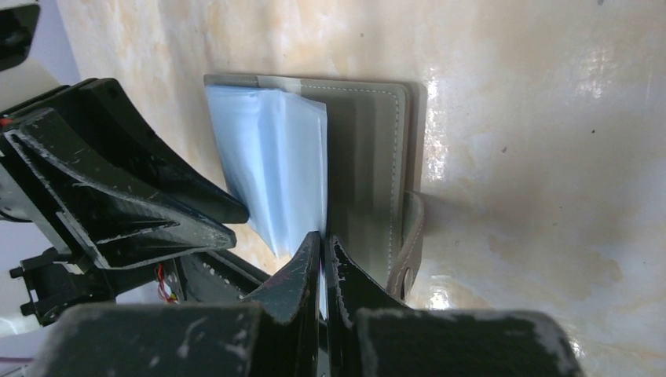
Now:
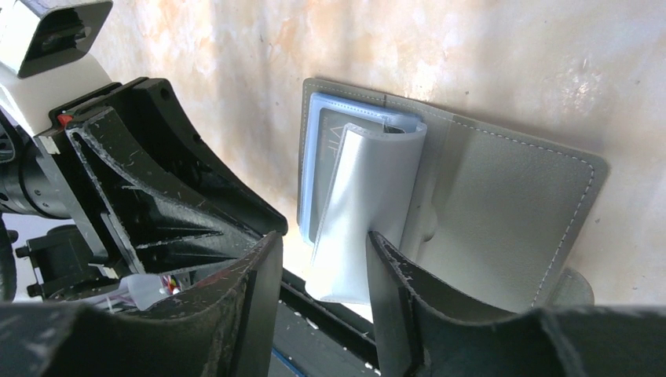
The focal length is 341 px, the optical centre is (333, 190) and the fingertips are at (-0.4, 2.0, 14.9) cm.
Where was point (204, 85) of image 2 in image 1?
[163, 89]
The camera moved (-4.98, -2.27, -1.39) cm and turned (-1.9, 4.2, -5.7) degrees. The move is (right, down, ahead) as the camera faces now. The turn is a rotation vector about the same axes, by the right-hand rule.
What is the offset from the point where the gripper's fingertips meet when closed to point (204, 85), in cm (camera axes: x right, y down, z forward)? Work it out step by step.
Same point in image 1: (163, 89)
Lens distortion: small
With the camera's turn undone = (163, 89) rotated by (1.9, -4.2, 5.7) degrees = (141, 54)
Parallax in x = 141 - 204 = -63 px
Pixels from centre = 141 - 333 = -192 px
Depth = (focal length * move right - pixels from centre * move ahead) / parallax = (341 * (-4.98) - (-192) * (-1.39)) / (-63) = (-1698.18 - 266.88) / (-63) = -1965.06 / (-63) = 31.2 cm
Right of the camera ≈ -11.9 cm
Down from the camera ≈ -9.8 cm
Offset = (right, down, depth) - fingertips = (-11.9, -9.8, 31.2) - (-0.4, 2.0, 14.9) = (-11.5, -11.8, 16.3) cm
Between the fingers? no
